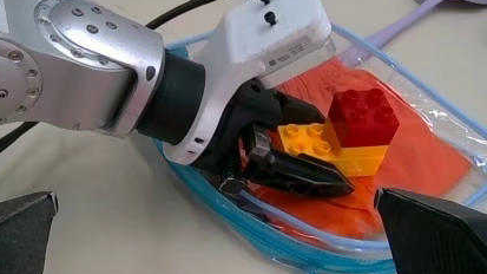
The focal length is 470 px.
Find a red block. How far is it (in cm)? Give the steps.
Position in the image: (362, 116)
Opposite edges: (329, 119), (395, 116)
Apparent span = √((395 - 329)² + (119 - 116)²) = 66 px
Actual span ≈ 4.1 cm
Depth = focal length × actual span / apparent span = 470 × 4.1 / 66 = 29.2 cm
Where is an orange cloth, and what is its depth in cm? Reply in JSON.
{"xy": [420, 163], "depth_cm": 33.7}
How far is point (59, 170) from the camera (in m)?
0.343
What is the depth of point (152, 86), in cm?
23.4
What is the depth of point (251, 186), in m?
0.311
